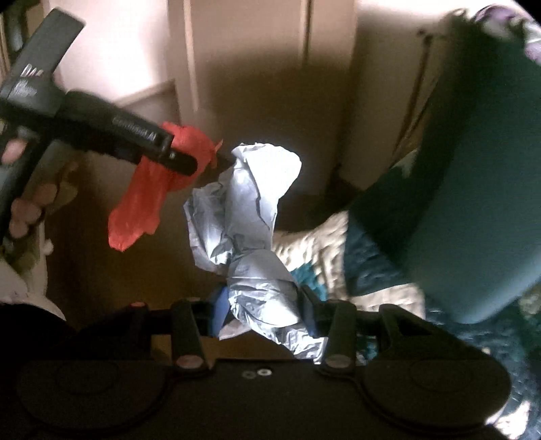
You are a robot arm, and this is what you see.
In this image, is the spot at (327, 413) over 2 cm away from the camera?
Yep.
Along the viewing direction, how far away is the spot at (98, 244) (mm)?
801 mm.
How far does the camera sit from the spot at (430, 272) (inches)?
9.6 in.
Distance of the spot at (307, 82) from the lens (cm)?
64.6 cm.
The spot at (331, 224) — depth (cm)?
34.0 cm.
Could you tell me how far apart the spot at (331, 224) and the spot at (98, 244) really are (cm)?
85.2 cm.
